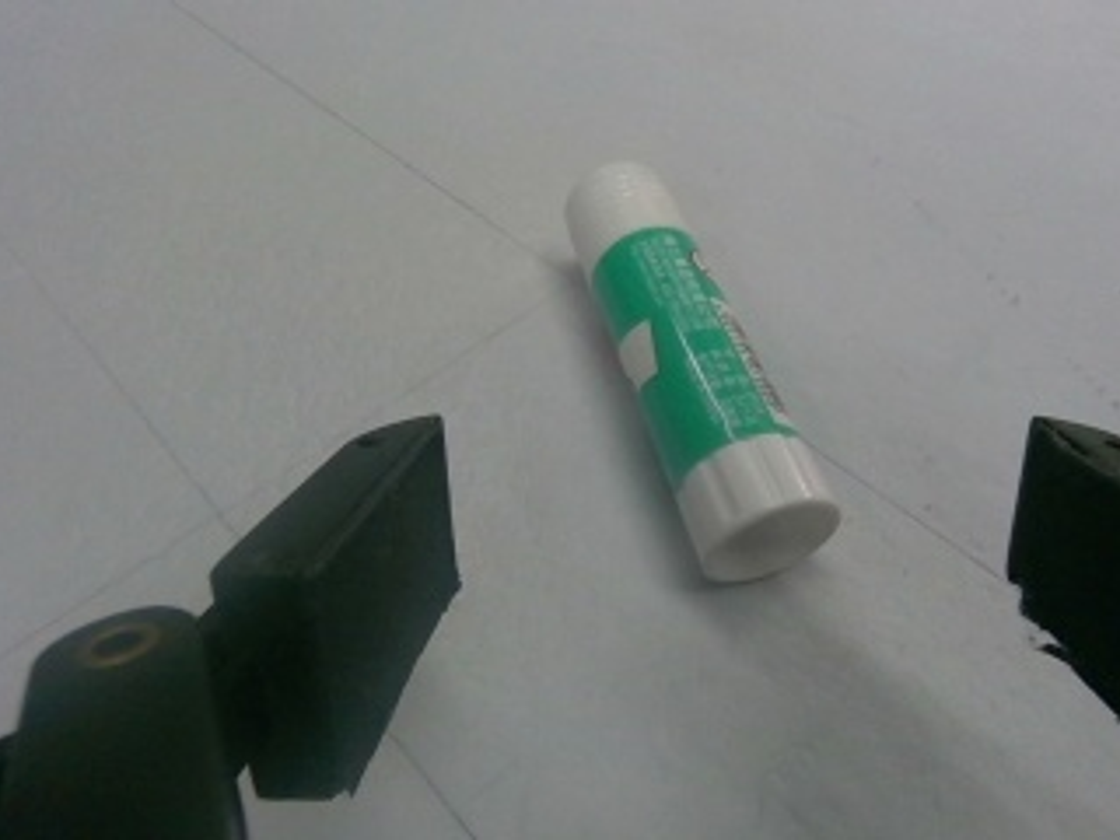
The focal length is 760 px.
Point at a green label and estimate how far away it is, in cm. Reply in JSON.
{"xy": [708, 397], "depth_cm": 13.5}
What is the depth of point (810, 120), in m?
0.233
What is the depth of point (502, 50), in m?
0.256
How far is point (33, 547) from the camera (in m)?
0.143
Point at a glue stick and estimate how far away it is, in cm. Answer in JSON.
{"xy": [761, 512], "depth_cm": 12.3}
